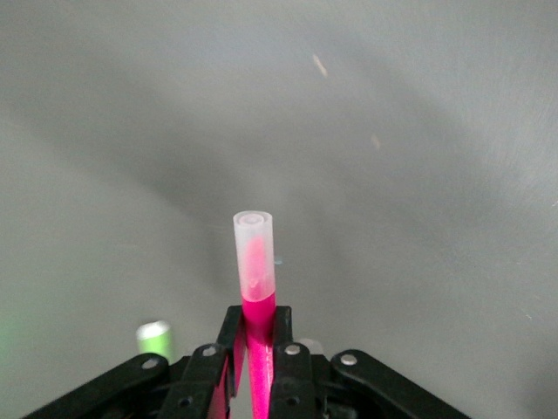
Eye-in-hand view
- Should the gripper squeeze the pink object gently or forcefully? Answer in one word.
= Gently
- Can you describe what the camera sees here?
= A black gripper at the bottom of the view has a bright pink, pen-like object with a translucent cap standing upright between its fingers. Behind the gripper on the left is part of a bright green object with a whitish top. The rest of the view is a plain grey surface with soft shadows and a few small light marks.
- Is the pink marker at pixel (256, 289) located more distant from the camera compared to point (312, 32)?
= no
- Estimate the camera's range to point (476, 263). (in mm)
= 224
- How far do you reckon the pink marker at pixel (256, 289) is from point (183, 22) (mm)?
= 150
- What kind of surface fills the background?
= It is a plain, smooth-looking grey surface.
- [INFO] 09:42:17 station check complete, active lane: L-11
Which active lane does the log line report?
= The log line reports lane L-11.
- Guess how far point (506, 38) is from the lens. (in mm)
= 165
